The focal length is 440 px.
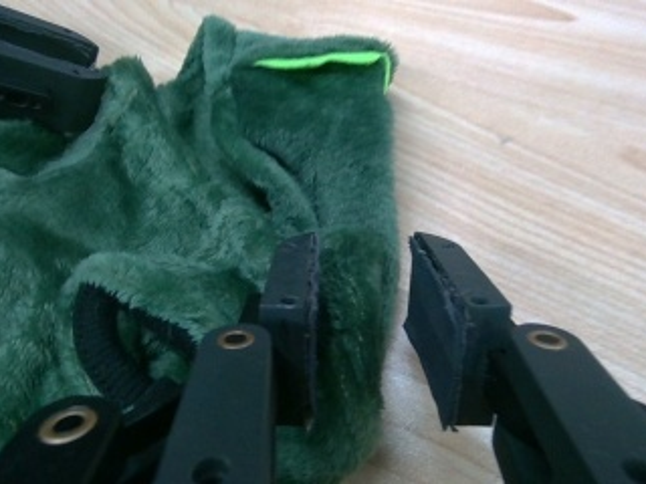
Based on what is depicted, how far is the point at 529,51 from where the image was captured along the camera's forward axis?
0.160 metres

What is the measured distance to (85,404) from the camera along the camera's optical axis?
0.059 m

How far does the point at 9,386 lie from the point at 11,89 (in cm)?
9.4

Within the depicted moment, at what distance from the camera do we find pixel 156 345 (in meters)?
0.098

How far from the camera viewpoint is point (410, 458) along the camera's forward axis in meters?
0.109

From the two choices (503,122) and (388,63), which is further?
(503,122)

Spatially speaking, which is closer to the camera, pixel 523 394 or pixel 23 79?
pixel 523 394

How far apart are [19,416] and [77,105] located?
102mm

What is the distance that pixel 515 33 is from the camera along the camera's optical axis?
0.165 meters

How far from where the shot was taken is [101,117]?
0.154 metres

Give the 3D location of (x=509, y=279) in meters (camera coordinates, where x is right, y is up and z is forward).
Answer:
(0.053, -0.011, 0.125)

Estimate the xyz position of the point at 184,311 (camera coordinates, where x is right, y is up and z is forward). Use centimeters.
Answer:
(-2.8, -1.4, 8.9)

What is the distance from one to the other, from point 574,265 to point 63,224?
0.150 metres

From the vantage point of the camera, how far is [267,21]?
195 millimetres

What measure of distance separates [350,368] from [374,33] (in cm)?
14.9

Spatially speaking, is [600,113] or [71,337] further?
[600,113]

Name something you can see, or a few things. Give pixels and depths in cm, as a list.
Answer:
- fabric (150,202): 14.3 cm

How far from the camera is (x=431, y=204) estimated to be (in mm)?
140
